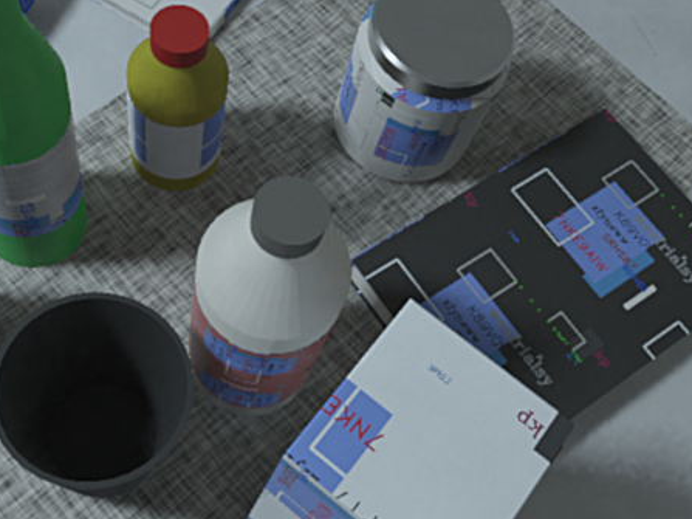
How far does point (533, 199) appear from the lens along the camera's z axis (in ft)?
1.855

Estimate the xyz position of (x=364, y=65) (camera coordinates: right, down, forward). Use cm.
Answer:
(1.0, -10.6, 50.9)

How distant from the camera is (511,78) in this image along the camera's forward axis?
62.8 centimetres

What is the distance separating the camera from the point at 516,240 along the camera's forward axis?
551 millimetres

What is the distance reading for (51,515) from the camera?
1.500ft

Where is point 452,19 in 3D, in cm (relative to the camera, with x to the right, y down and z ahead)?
(5.7, -12.9, 50.6)

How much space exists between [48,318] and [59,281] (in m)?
0.105

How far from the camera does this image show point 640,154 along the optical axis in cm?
59.4

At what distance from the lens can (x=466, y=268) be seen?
1.763ft

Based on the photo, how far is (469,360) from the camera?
12.79 inches

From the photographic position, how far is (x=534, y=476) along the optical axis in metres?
0.312

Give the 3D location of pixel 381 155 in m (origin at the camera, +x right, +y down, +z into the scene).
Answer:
(0.021, -0.061, 0.552)

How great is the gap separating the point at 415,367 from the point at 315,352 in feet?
0.399

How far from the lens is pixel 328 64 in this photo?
60.6 cm
